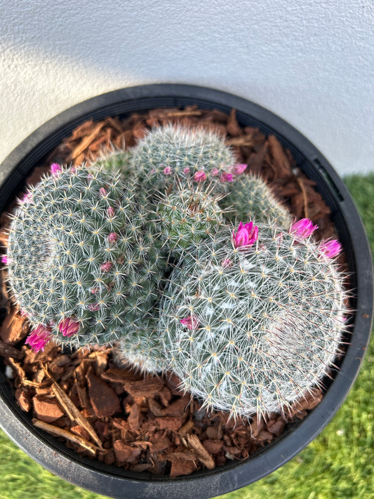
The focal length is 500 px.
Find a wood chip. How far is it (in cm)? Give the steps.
Position in the image: (66, 435)
Edge pixels: (32, 420), (100, 450)
Size in the image = sqrt((100 - 32)^2 + (450 - 420)^2) = 74 px
Actual size ≈ 4.1 cm
Depth = focal length * actual size / size in the image = 500 * 4.1 / 74 = 27.7 cm
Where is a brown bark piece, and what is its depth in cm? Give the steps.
Position in the image: (102, 397)
Edge pixels: (88, 373), (111, 415)
Size in the image = sqrt((111 - 88)^2 + (415 - 373)^2) = 48 px
Actual size ≈ 2.8 cm
Depth = focal length * actual size / size in the image = 500 * 2.8 / 48 = 29.2 cm
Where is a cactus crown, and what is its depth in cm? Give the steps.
Position in the image: (253, 321)
Edge pixels: (182, 384), (326, 257)
Size in the image = sqrt((326 - 182)^2 + (384 - 257)^2) = 192 px
Actual size ≈ 9.0 cm
Depth = focal length * actual size / size in the image = 500 * 9.0 / 192 = 23.4 cm
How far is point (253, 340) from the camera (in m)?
0.23
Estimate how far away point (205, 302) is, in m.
0.23
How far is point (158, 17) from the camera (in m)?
0.35
